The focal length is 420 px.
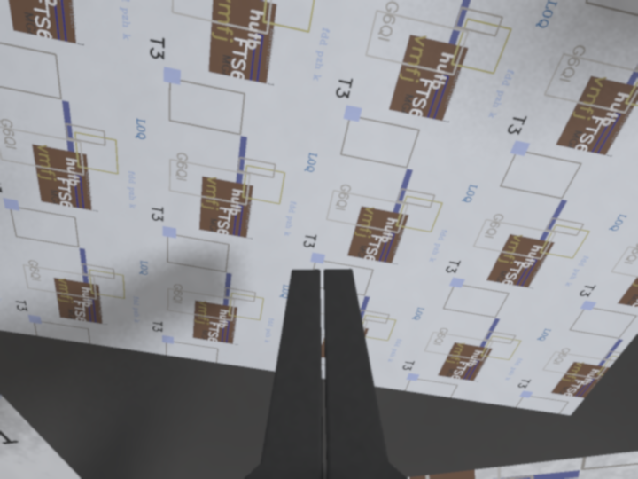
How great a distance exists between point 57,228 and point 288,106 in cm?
9.8

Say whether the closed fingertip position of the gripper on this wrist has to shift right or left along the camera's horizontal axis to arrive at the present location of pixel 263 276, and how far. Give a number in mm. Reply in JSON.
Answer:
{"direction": "left", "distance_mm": 23}

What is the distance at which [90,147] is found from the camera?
0.457 ft

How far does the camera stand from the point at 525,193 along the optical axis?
0.146 meters

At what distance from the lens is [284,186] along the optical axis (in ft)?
0.478

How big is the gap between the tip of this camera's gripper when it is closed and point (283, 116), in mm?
59

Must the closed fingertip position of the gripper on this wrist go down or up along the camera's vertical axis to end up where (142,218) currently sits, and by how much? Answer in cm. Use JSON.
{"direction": "up", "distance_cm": 2.6}

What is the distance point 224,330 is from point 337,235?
6.7cm

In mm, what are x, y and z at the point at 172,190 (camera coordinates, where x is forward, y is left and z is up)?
(147, 51, 17)

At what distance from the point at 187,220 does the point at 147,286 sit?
0.037 metres

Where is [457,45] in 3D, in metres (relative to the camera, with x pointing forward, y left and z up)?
(0.121, -0.040, 0.056)

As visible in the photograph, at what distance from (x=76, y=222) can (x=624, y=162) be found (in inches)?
7.49

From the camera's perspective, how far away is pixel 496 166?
0.461 feet

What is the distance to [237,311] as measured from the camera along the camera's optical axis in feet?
0.577

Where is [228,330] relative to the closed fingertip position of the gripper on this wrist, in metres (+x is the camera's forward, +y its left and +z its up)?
(0.061, 0.040, -0.021)

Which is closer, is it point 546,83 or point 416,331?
point 546,83

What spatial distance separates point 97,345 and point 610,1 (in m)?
0.222

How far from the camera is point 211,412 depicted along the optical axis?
0.211 metres

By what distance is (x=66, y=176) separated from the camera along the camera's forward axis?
0.145 metres

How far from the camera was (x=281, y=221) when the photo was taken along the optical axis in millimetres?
153

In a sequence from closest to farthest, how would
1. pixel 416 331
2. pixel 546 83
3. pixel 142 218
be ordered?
1. pixel 546 83
2. pixel 142 218
3. pixel 416 331

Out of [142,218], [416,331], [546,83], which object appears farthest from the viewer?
[416,331]

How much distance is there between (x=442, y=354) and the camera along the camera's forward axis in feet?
0.613

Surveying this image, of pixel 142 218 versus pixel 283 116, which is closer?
pixel 283 116

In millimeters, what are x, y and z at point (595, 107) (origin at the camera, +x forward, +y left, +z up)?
(130, -85, 40)

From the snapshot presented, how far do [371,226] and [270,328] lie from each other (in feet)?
0.211
